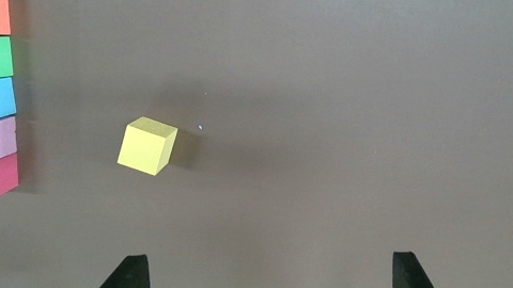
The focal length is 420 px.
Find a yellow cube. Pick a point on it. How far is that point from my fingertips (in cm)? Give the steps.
Where the fingertips would meet: at (271, 260), depth ≈ 16.4 cm
Yellow cube: at (150, 140), depth ≈ 60.2 cm
Ahead = object depth − fingertip depth = 60.2 − 16.4 = 43.8 cm
Right of the fingertips ≈ -20.6 cm
Down from the fingertips ≈ -1.6 cm
Distance = √(ahead² + right² + down²) = √(43.8² + (-20.6)² + (-1.6)²) = 48.4 cm
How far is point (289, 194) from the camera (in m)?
0.676
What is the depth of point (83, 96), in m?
0.656
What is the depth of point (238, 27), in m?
0.625
